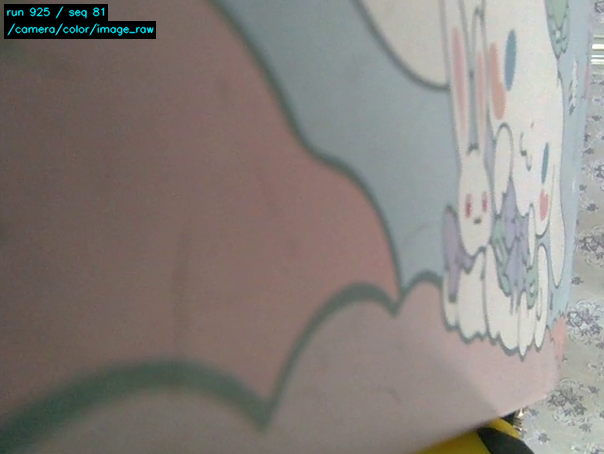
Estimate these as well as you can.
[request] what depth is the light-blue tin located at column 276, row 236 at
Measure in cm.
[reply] 5.1
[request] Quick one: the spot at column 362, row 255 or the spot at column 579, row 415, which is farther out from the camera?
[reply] spot at column 579, row 415
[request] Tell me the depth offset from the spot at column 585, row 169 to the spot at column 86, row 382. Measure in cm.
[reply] -59.4
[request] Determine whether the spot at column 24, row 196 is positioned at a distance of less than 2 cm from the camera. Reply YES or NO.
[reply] NO.
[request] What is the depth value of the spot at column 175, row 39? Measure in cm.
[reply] 4.3
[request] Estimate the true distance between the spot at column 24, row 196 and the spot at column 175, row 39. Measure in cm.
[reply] 2.1
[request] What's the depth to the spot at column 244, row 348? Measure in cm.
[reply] 4.9
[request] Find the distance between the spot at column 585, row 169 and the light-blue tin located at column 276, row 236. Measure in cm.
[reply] 72.7
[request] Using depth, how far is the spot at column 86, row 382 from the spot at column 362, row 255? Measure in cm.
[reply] 3.7
